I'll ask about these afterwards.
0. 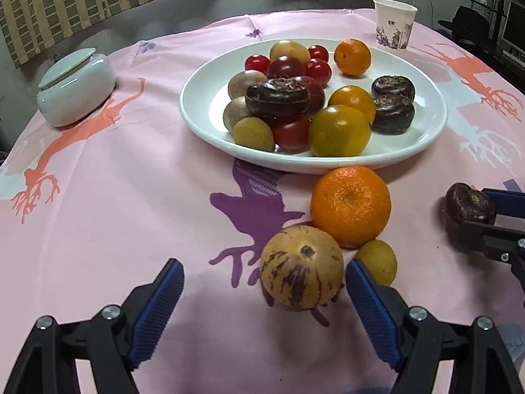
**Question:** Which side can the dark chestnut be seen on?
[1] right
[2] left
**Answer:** 1

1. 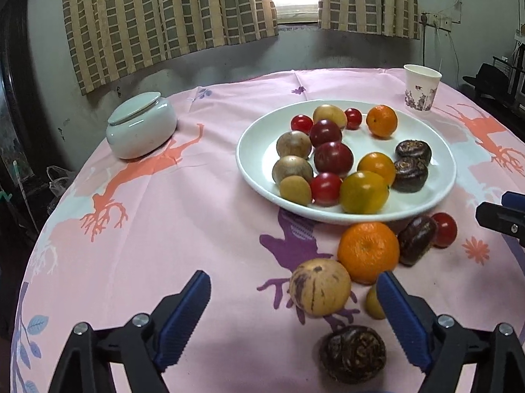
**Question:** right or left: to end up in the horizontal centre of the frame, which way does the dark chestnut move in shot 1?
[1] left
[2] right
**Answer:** 1

